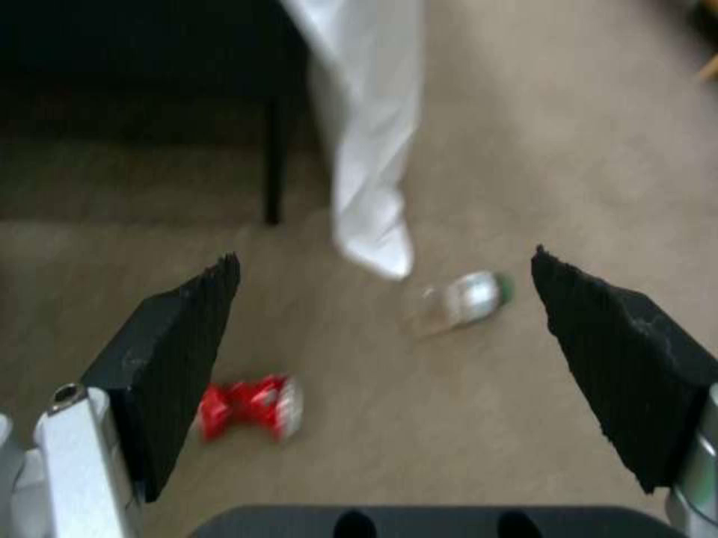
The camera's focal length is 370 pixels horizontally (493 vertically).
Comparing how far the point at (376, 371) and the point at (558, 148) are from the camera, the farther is the point at (558, 148).
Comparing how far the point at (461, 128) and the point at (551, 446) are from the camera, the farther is the point at (461, 128).
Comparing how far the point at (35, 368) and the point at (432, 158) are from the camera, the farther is the point at (432, 158).
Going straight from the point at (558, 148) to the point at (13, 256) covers 95.6 cm.
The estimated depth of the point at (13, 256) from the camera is 45.0 cm.
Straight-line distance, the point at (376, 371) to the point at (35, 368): 39.9 cm.
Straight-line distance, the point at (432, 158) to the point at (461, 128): 11.3 cm.
